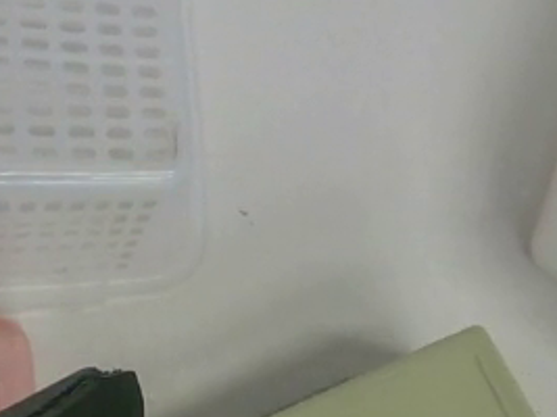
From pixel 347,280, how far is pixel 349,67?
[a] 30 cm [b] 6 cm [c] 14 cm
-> [c] 14 cm
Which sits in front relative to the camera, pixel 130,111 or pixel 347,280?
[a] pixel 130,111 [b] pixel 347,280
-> [a] pixel 130,111
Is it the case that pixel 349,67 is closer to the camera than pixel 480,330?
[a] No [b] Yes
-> [a] No
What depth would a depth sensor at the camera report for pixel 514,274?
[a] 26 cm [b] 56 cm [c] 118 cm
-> [b] 56 cm
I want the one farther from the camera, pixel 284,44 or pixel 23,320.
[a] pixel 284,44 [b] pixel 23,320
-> [a] pixel 284,44
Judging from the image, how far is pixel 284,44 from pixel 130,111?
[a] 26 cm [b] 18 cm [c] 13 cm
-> [b] 18 cm
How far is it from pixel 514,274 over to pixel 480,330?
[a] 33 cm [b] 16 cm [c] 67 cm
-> [b] 16 cm
